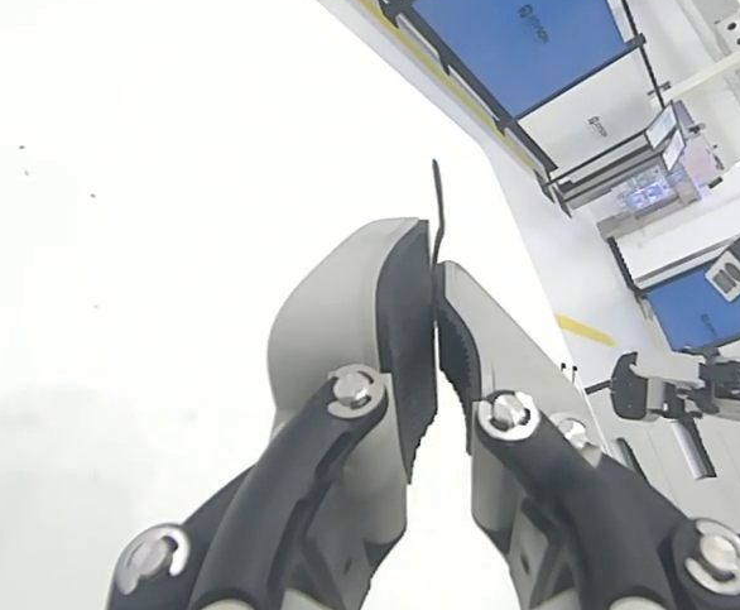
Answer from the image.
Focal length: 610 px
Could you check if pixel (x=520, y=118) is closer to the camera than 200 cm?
No.

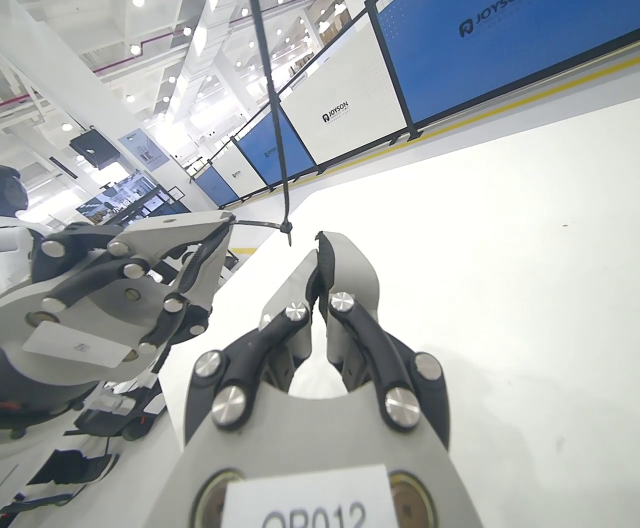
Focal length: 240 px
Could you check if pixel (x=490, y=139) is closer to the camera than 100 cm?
No.

